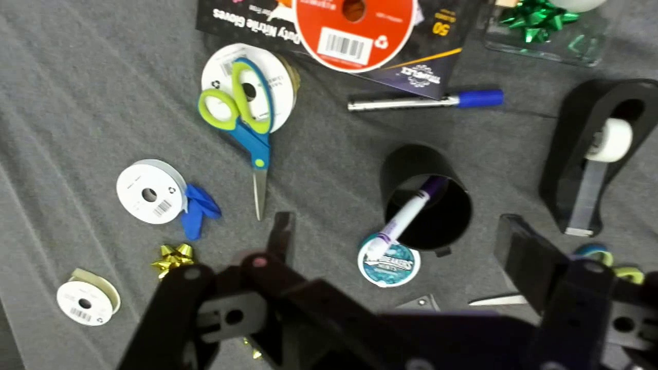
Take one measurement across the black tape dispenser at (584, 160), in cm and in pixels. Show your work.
Real size ≈ 14.6 cm
Edge pixels: (554, 218), (628, 80)
Size in the image = √((628 - 554)² + (218 - 80)²) = 157 px
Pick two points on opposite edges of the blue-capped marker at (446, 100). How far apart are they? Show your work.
Real size ≈ 16.3 cm
Edge pixels: (347, 107), (503, 97)
Size in the image = √((503 - 347)² + (107 - 97)²) = 156 px
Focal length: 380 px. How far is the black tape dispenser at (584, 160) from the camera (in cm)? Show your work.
Depth = focal length × real size / size in the image = 380 × 14.6 / 157 = 35.3 cm
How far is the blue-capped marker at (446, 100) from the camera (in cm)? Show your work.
Depth = focal length × real size / size in the image = 380 × 16.3 / 156 = 39.7 cm
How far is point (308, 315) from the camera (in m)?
0.086
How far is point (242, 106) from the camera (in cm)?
40.1
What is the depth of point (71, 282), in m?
0.560
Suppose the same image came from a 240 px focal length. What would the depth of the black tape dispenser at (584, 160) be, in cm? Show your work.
Depth = focal length × real size / size in the image = 240 × 14.6 / 157 = 22.3 cm
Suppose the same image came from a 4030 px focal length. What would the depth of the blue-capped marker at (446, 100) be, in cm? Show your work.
Depth = focal length × real size / size in the image = 4030 × 16.3 / 156 = 421.1 cm
